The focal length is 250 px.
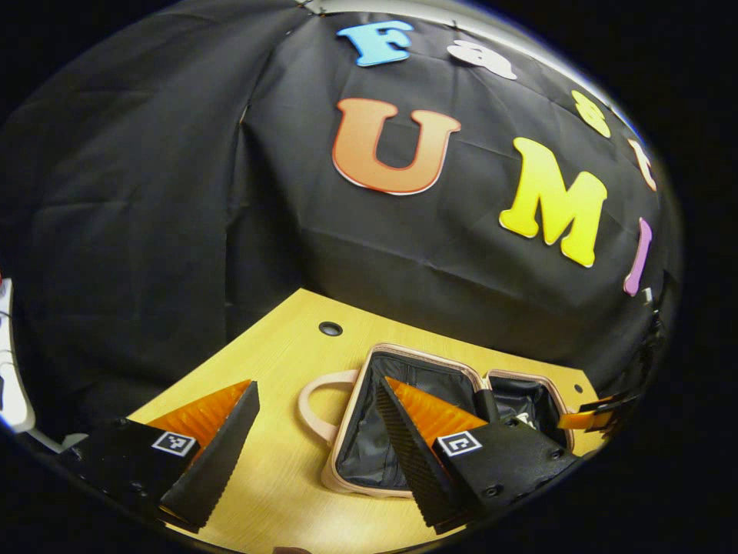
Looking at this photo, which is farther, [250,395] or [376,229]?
[376,229]

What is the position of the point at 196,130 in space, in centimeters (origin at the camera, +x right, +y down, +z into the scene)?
(-38.1, -40.4, 36.3)

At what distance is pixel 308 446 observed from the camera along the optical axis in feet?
0.726

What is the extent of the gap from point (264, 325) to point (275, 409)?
0.216m

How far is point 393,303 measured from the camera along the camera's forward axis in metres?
0.621

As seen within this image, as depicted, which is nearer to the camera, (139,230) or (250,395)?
(250,395)

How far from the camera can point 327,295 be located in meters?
0.643

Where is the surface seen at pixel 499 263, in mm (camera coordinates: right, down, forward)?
(331, -38, 552)

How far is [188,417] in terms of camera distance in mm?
68

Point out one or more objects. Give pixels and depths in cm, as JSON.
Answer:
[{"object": "handle", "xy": [314, 400], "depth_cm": 30.2}]

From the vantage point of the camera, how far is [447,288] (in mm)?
591

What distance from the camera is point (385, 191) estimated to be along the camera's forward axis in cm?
54.4

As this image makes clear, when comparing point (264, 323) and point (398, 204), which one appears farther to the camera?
point (398, 204)

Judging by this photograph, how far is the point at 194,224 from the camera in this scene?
0.461m

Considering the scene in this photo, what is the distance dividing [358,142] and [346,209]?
19.9cm

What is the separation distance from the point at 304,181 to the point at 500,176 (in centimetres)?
49.4

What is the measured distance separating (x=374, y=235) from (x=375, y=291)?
0.527ft

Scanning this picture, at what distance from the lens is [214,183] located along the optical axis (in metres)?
0.464
